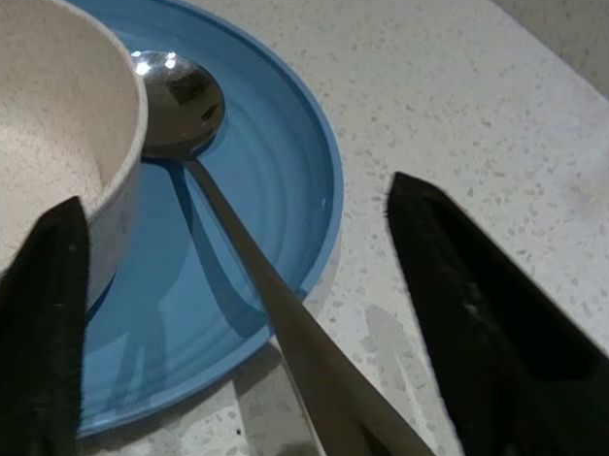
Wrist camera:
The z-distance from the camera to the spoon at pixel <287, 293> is 6.5 inches.
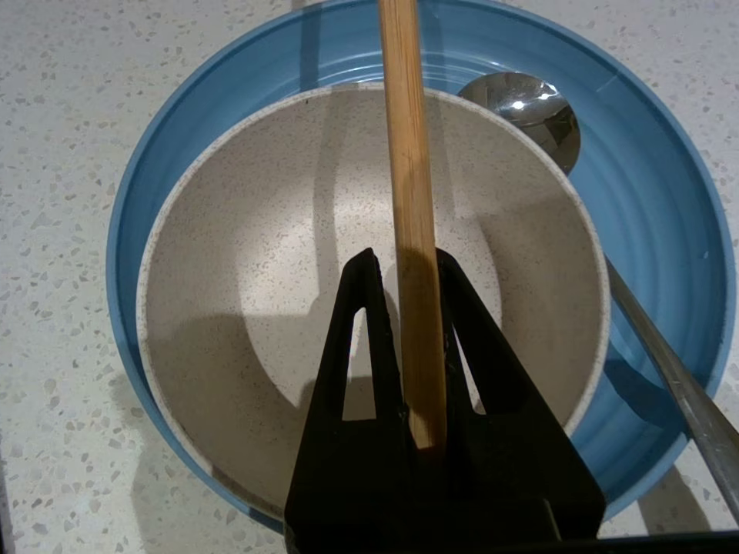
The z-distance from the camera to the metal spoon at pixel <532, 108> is 7.1 inches.
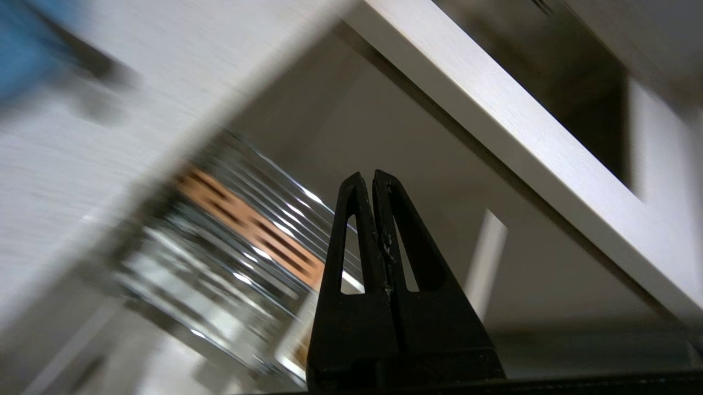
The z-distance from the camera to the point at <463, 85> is 11.3 inches.
